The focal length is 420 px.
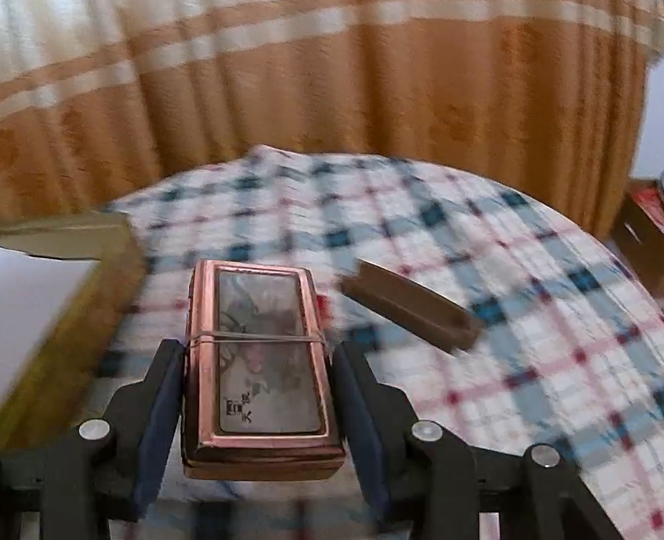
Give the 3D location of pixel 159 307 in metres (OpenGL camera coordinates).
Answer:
(-0.126, -0.029, -0.285)

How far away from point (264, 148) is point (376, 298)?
26.2 centimetres

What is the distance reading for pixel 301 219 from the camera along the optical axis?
0.35 metres

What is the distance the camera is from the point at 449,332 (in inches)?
8.92

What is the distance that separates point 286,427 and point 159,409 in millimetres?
32

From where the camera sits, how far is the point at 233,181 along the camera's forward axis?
0.41m

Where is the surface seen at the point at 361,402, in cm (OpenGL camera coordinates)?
(0.7, -2.9, -8.9)

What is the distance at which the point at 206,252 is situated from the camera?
1.094ft

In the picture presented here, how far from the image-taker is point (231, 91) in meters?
0.54

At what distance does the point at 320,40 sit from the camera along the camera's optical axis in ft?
1.60

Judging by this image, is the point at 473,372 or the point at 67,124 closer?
the point at 473,372

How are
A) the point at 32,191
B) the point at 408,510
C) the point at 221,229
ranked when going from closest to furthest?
the point at 408,510
the point at 221,229
the point at 32,191

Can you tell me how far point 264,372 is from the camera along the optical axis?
0.354ft

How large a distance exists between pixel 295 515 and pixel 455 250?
21.1 cm

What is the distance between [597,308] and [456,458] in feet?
0.71

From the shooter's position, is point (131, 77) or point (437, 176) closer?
point (437, 176)

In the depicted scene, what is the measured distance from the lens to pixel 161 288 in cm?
30.2

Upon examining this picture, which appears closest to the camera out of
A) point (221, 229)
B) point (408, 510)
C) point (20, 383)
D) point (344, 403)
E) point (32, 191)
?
point (408, 510)

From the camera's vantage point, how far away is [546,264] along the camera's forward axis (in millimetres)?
266

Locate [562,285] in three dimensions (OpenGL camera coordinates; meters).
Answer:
(0.156, -0.013, -0.247)

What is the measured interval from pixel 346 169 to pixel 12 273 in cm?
34.2

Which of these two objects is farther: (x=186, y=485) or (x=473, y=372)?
(x=473, y=372)
